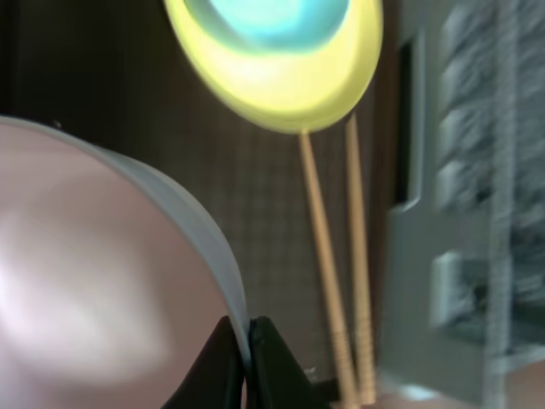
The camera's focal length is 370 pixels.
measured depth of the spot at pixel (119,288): 126 millimeters
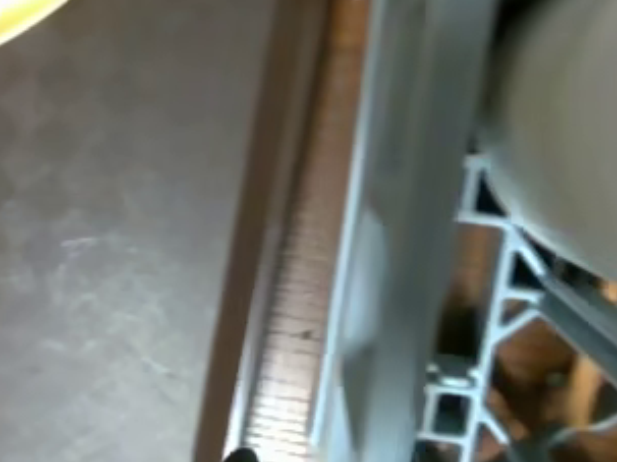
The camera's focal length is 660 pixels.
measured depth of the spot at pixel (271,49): 188 millimeters
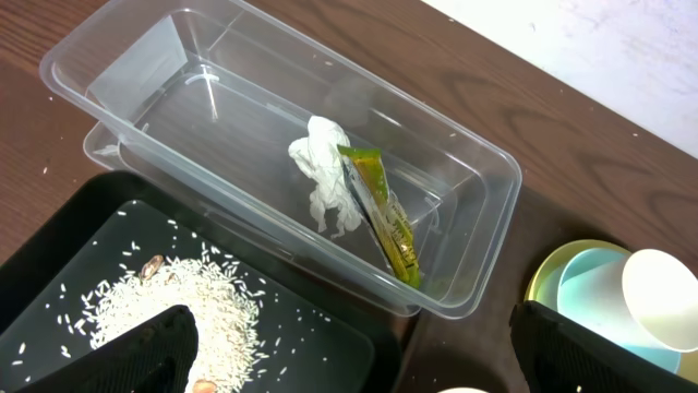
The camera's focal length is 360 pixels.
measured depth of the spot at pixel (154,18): 280 millimeters
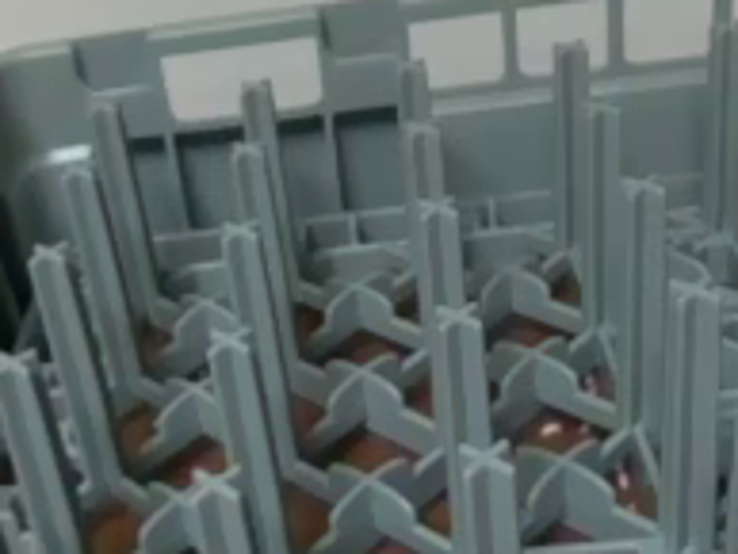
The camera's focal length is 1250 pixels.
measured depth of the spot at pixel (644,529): 329 millimeters
